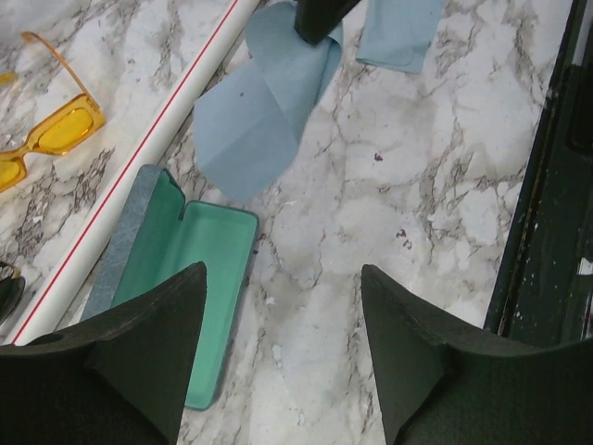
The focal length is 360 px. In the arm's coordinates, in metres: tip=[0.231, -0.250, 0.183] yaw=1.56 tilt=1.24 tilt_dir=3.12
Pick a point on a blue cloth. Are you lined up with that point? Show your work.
Blue cloth: pixel (270, 111)
Where the gripper would land, going straight down: (285, 320)
Error right in the picture ≈ -0.008 m
Error up in the picture ≈ 0.083 m
Picture right, in the arm's axes = (cos(yaw), sin(yaw)) = (cos(1.56), sin(1.56)) = (0.011, 1.000)
Picture up, in the arm's axes = (-sin(yaw), cos(yaw)) = (-1.000, 0.011)
Move = error right · picture right + error up · picture up = -0.008 · (0.011, 1.000) + 0.083 · (-1.000, 0.011) = (-0.083, -0.007) m
Target = tip + move = (0.231, -0.250) + (-0.083, -0.007) = (0.148, -0.257) m
Length of the move = √((-0.083)² + (-0.007)²) = 0.083 m
Lined up (within 0.02 m)? 0.083 ≥ 0.02, so no
